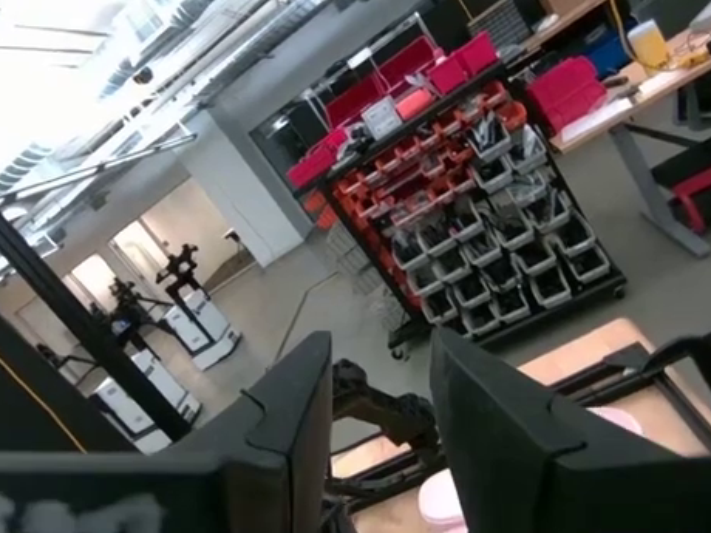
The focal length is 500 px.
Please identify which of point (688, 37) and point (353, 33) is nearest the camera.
point (688, 37)

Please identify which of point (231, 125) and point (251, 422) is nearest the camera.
point (251, 422)

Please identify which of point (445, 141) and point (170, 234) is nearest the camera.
point (445, 141)

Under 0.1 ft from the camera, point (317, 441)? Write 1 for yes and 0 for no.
0

